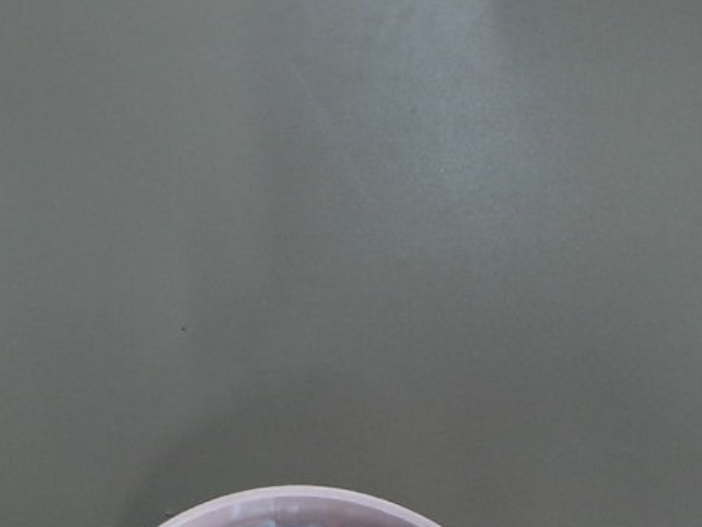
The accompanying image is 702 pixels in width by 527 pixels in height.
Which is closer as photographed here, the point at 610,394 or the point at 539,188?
the point at 610,394

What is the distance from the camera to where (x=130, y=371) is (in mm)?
372

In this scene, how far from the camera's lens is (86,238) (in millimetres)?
399

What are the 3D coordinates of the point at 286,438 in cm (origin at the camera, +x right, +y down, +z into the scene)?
(-3.2, 8.8, 34.9)

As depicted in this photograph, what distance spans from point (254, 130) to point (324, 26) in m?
0.075

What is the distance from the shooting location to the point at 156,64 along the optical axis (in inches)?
16.75

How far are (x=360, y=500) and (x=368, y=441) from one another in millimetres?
100

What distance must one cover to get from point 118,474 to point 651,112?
333mm

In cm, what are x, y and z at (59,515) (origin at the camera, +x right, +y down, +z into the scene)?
(-15.2, 13.1, 35.6)

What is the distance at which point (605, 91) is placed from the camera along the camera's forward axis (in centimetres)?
37.6

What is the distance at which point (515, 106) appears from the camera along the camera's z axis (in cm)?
38.1

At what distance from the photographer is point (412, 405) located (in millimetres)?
344

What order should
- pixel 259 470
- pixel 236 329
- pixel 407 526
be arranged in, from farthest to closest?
pixel 236 329 → pixel 259 470 → pixel 407 526

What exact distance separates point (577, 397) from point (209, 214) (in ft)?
0.708

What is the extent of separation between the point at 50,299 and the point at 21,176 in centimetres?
8.2

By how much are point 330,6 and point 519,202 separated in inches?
6.44

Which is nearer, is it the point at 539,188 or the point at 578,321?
the point at 578,321

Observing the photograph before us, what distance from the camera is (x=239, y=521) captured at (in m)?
0.274

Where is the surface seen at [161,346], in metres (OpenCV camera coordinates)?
(-0.103, 0.045, 0.374)

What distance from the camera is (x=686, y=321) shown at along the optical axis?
13.23 inches

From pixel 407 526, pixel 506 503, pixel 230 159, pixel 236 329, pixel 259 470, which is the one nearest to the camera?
pixel 407 526

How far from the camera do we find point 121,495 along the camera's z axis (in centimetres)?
35.4

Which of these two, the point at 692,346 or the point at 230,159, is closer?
the point at 692,346
